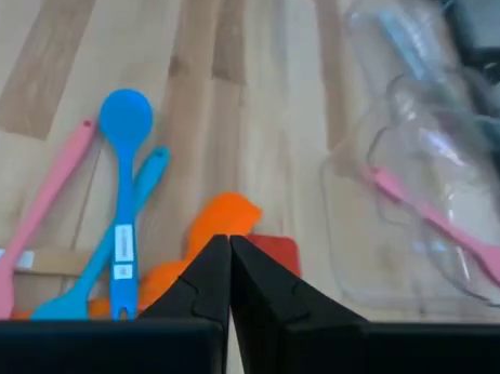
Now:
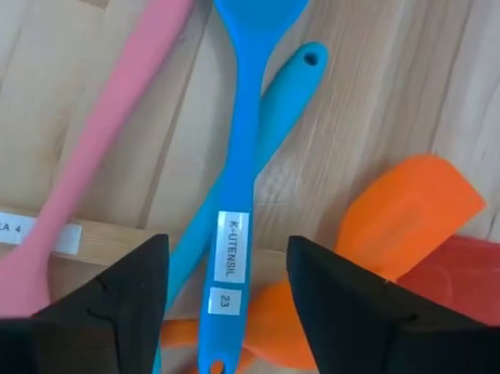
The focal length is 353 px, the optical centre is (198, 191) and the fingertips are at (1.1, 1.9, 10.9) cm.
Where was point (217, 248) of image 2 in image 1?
[115, 245]
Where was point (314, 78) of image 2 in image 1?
[163, 163]
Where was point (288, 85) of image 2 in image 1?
[148, 167]
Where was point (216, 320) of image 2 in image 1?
[120, 282]
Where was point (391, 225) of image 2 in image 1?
[215, 227]
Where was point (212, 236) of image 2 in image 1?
[113, 241]
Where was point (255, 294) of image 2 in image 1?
[143, 275]
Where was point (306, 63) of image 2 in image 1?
[158, 156]
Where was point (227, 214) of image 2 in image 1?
[120, 226]
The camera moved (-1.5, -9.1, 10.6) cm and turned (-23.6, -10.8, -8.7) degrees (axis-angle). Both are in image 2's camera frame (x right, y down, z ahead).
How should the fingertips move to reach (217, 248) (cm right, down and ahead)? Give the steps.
Match in image 1: (115, 245)
Lens distortion: small
With the camera's turn undone = (115, 245) rotated by (23.6, 10.8, 8.7) degrees = (186, 89)
Parallax in y = 89 − 248 = -159 px
Pixels from centre = 89 − 191 = -102 px
Depth = (focal length × move down − pixels from centre × move ahead) ÷ parallax = (353 × (-9.1) − (-102) × 10.6) ÷ (-159) = (-3212.3 − (-1081.2)) ÷ (-159) = -2131.1 ÷ (-159) = 13.4 cm
Right of the camera = (x − centre x) × depth ÷ focal length = (217 − 198) × 13.4 ÷ 353 = 0.7 cm
Down from the camera = (y − centre y) × depth ÷ focal length = (248 − 191) × 13.4 ÷ 353 = 2.2 cm
Offset = (right, down, depth) − fingertips = (0.7, 2.2, 13.4) − (1.1, 1.9, 10.9) = (-0.4, 0.3, 2.5) cm
Would closing now pinch that exact spot? no
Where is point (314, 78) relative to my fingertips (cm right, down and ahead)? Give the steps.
Match in image 1: (163, 163)
Lens distortion: small
With the camera's turn undone = (163, 163) rotated by (23.6, 10.8, 8.7) degrees = (248, 2)
Parallax in y = 2 − 78 = -76 px
Pixels from centre = 2 − 191 = -189 px
Depth = (focal length × move down − pixels from centre × move ahead) ÷ parallax = (353 × (-9.1) − (-189) × 10.6) ÷ (-76) = (-3212.3 − (-2003.4)) ÷ (-76) = -1208.9 ÷ (-76) = 15.9 cm
Right of the camera = (x − centre x) × depth ÷ focal length = (314 − 198) × 15.9 ÷ 353 = 5.2 cm
Down from the camera = (y − centre y) × depth ÷ focal length = (78 − 191) × 15.9 ÷ 353 = -5.1 cm
Offset = (right, down, depth) − fingertips = (5.2, -5.1, 15.9) − (1.1, 1.9, 10.9) = (4.1, -7.0, 5.0) cm
Would closing now pinch that exact spot? no
